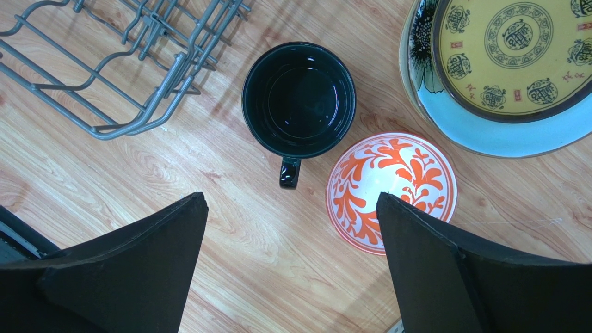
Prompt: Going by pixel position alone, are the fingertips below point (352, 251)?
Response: no

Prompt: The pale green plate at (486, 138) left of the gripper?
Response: no

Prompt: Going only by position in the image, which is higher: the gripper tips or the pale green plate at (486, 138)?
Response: the pale green plate at (486, 138)

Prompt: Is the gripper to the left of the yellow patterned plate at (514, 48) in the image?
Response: yes

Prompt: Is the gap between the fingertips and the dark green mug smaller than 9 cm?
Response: no

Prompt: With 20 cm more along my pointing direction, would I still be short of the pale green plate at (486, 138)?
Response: no

